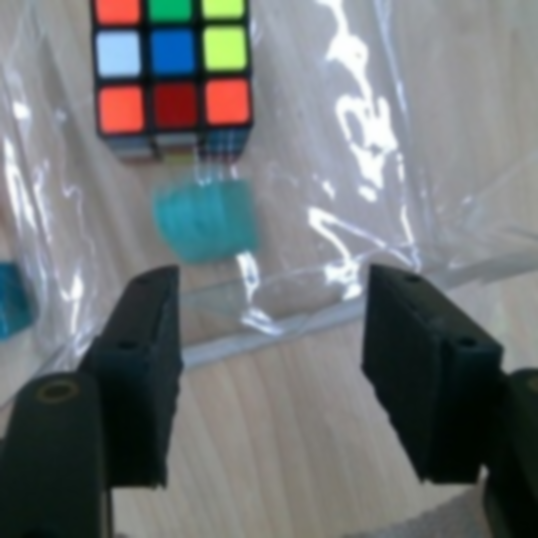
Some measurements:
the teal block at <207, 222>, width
4.7 centimeters

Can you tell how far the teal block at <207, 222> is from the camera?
21.9 centimeters

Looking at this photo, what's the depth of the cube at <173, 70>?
16.9 centimeters

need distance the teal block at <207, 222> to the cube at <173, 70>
7.0 centimeters

